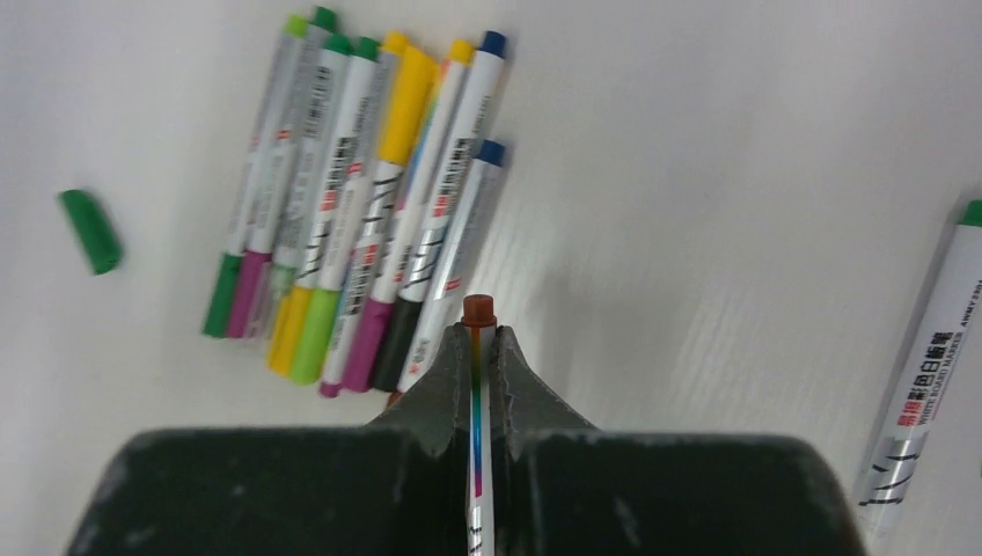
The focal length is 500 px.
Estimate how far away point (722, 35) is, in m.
0.158
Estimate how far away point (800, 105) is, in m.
0.154
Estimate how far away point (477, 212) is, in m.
0.180
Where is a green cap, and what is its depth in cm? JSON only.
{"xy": [87, 214], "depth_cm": 23.9}
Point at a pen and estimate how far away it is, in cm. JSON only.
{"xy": [489, 58], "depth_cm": 17.2}
